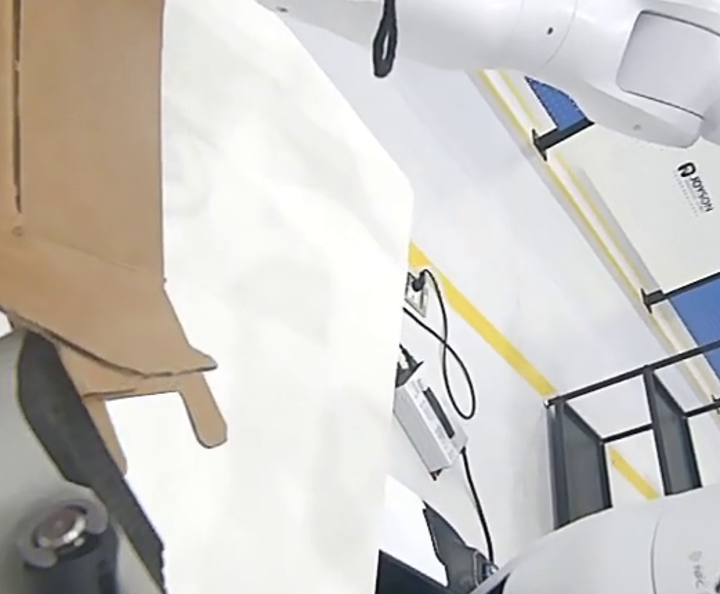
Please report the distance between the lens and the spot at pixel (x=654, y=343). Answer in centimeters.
I'd estimate 390.7 centimeters.
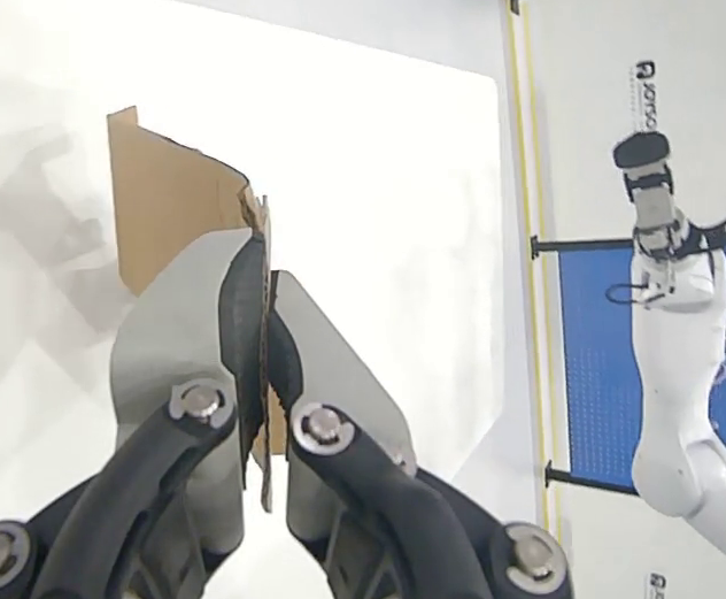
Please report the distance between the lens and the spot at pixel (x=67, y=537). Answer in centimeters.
I'd estimate 6.8 centimeters.
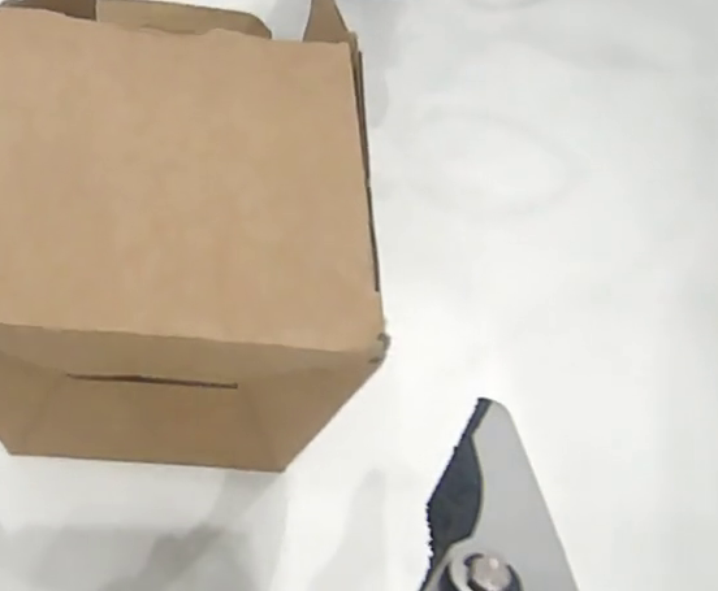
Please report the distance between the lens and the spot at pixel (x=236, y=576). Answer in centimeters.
I'd estimate 16.0 centimeters.
